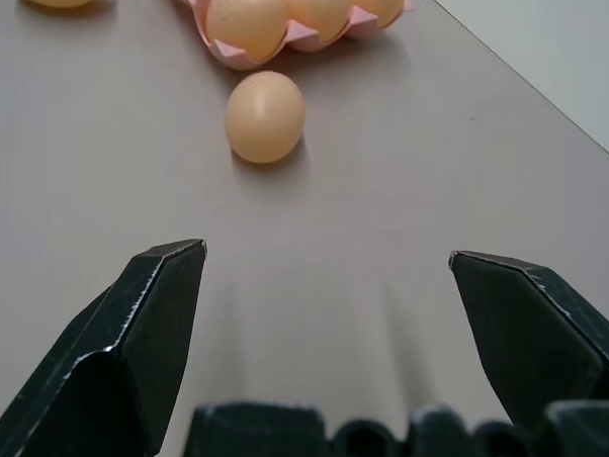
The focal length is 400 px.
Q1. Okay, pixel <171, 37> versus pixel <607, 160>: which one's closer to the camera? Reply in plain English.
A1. pixel <171, 37>

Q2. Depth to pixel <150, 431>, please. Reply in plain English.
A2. It's roughly 0.065 m from the lens.

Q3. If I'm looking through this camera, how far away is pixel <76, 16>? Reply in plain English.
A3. It's about 0.232 m away.

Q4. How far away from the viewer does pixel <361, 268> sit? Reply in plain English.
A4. Around 0.193 m.

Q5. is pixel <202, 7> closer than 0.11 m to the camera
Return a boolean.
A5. False

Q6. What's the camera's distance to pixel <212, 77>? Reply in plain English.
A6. The camera is 0.234 m from pixel <212, 77>.

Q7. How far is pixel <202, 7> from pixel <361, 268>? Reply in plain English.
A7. 0.161 m or so.

